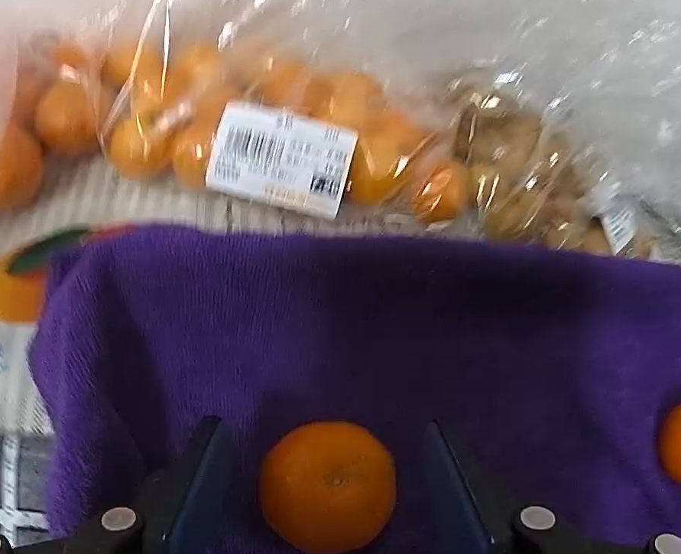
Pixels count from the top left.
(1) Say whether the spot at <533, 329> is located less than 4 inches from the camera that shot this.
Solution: no
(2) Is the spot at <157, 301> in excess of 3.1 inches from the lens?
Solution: yes
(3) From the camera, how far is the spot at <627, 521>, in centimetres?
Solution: 15.4 centimetres
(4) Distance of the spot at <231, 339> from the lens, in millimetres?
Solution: 150 millimetres
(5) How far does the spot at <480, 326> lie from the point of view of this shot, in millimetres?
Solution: 179 millimetres
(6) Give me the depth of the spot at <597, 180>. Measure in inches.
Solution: 8.3 inches
